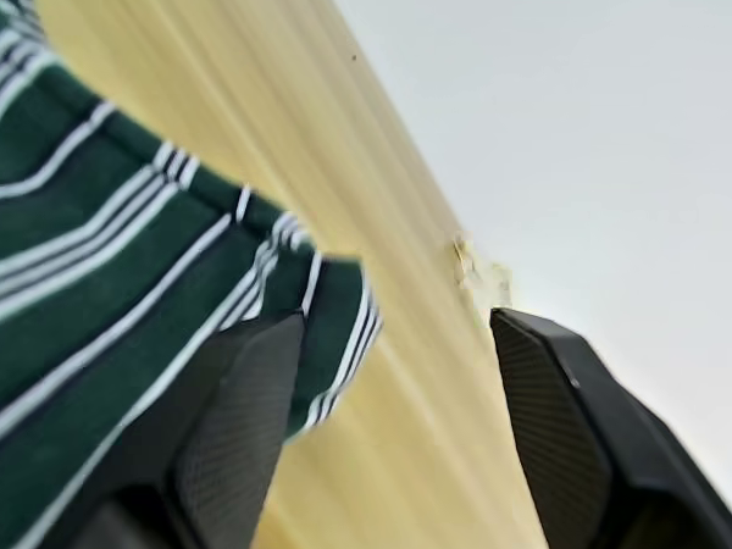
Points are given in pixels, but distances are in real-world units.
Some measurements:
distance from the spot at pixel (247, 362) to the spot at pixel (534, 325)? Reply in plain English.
Roughly 2.3 inches.
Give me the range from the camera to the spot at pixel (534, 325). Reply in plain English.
Maybe 3.1 inches.
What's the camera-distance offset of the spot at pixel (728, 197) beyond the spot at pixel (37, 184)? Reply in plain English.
The gap is 12.2 inches.
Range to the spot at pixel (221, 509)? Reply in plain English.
Roughly 2.4 inches from the viewpoint.
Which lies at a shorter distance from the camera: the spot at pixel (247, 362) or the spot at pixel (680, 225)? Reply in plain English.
The spot at pixel (247, 362), by the look of it.
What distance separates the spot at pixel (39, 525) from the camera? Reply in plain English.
That's 4.1 inches.
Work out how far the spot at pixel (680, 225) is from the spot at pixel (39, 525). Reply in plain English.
roughly 24.8 inches
